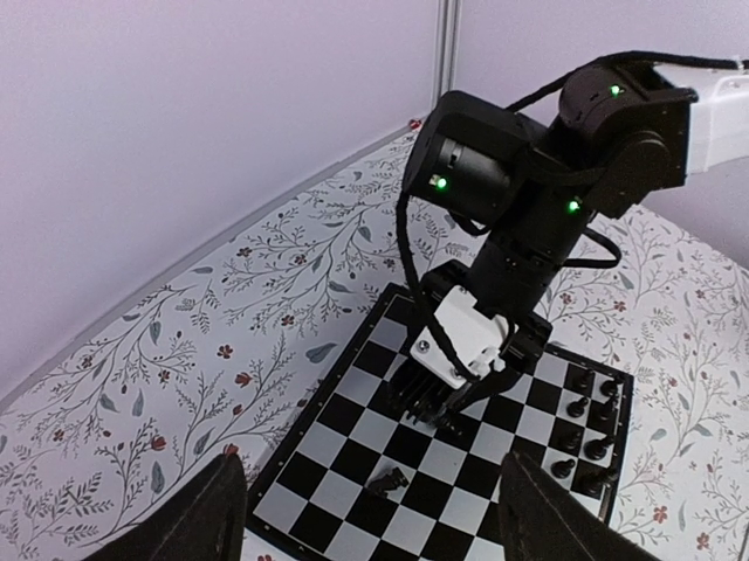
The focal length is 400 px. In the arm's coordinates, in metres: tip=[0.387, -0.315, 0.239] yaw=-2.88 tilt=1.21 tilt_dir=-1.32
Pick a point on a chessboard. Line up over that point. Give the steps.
Chessboard: pixel (313, 505)
Spot straight below the gripper: (370, 545)
Gap right in the image: about -0.044 m
Gap up in the image: about 0.032 m
Image right, in the arm's axes = (cos(yaw), sin(yaw)) = (cos(-2.88), sin(-2.88)) = (-0.966, -0.259)
Image up, in the arm's axes = (-sin(yaw), cos(yaw)) = (0.259, -0.966)
Move = gap right * image right + gap up * image up = -0.044 * (-0.966, -0.259) + 0.032 * (0.259, -0.966) = (0.051, -0.020) m
New position = tip + move = (0.387, -0.315) + (0.051, -0.020) = (0.438, -0.335) m
Distance to move = sqrt(0.051^2 + (-0.020)^2) = 0.055 m
Lined up before the move (within 0.02 m)? 0.055 >= 0.02, so no
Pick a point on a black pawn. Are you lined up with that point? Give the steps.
Black pawn: pixel (576, 409)
Spot straight below the gripper: (370, 545)
Gap right in the image: about 0.186 m
Gap up in the image: about 0.101 m
Image right, in the arm's axes = (cos(yaw), sin(yaw)) = (cos(-2.88), sin(-2.88)) = (-0.966, -0.259)
Image up, in the arm's axes = (-sin(yaw), cos(yaw)) = (0.259, -0.966)
Move = gap right * image right + gap up * image up = 0.186 * (-0.966, -0.259) + 0.101 * (0.259, -0.966) = (-0.154, -0.146) m
New position = tip + move = (0.387, -0.315) + (-0.154, -0.146) = (0.233, -0.461) m
Distance to move = sqrt((-0.154)^2 + (-0.146)^2) = 0.212 m
Lined up (within 0.02 m)? 0.212 >= 0.02, so no
